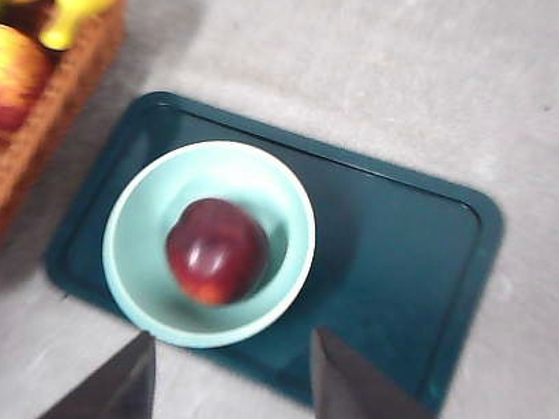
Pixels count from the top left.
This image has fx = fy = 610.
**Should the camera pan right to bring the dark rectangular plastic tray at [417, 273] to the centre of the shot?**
Yes

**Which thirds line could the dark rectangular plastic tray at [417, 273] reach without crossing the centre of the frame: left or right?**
Right

